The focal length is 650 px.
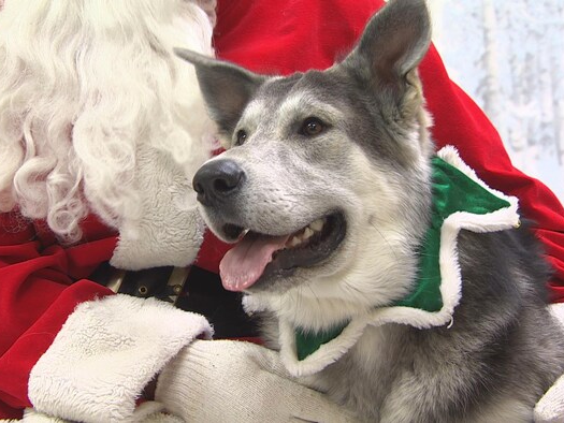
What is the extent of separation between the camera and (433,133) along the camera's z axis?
1662mm

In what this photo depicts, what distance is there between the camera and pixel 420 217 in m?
1.21

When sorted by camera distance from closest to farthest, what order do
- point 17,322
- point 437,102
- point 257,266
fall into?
point 257,266
point 17,322
point 437,102

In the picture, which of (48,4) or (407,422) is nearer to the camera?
(407,422)

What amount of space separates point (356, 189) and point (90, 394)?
1.99ft

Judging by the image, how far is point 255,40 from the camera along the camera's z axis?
168cm

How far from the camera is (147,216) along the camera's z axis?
4.47 feet

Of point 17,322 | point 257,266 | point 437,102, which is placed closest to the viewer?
point 257,266

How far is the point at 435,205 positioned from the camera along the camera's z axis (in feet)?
3.98

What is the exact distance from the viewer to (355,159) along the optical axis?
47.2 inches

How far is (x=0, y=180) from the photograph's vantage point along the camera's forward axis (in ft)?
4.40

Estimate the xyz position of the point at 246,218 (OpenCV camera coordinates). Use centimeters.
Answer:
(-6, 1, 107)

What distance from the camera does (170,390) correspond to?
128cm

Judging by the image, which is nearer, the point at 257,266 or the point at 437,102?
the point at 257,266

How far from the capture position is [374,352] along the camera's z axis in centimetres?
122

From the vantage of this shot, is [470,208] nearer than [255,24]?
Yes

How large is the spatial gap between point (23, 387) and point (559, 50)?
7.69ft

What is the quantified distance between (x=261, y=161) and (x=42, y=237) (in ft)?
2.12

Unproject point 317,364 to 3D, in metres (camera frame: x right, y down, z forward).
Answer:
(0.07, 0.28, 1.19)

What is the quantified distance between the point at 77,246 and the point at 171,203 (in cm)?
26

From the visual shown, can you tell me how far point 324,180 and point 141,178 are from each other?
0.44 m

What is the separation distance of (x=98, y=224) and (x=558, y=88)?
2.02m

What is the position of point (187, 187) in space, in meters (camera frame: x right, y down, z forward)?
(-0.20, -0.05, 1.38)
